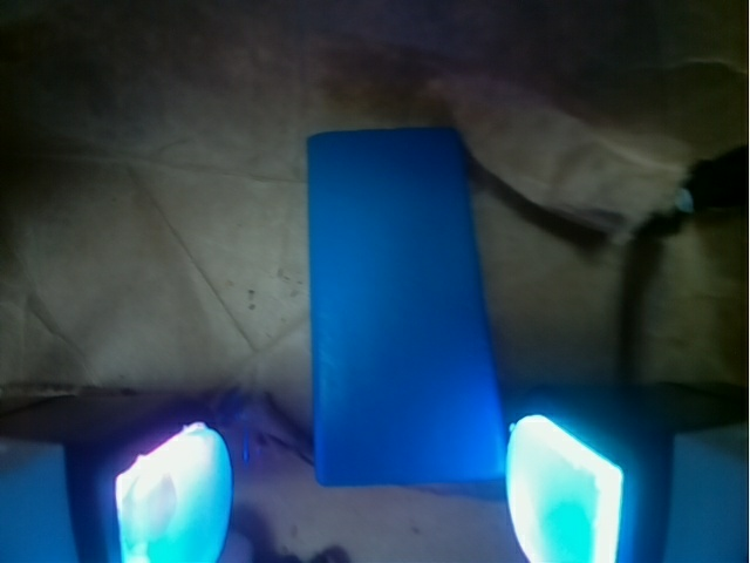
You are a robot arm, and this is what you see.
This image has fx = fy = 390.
[request] Compared to 10 millimeters, is the blue block wider? Write 1 for yes and 0 for no.
[reply] 1
[request] What would the blue block measure tip to tip, in millimetres? Reply in plain English.
[reply] Estimated 61 millimeters.
[request] Can you tell how far the brown paper is from the camera, in millimetres? Reply in plain English.
[reply] Its depth is about 79 millimeters.
